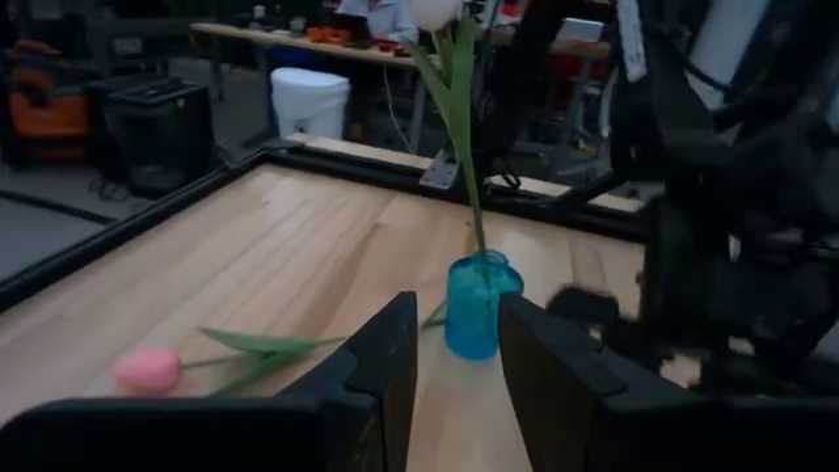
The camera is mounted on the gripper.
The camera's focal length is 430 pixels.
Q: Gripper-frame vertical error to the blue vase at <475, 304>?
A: Move the gripper 12.4 centimetres down.
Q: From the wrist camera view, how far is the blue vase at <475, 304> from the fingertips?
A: Distance is 26.5 centimetres.
